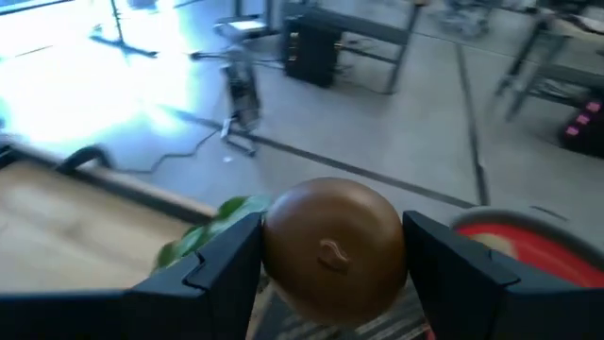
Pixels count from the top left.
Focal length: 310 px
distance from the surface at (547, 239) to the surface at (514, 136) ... 3.1m
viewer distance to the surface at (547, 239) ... 0.3m
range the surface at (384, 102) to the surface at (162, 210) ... 2.7m
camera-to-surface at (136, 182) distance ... 0.5m
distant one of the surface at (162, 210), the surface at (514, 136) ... The surface at (514, 136)
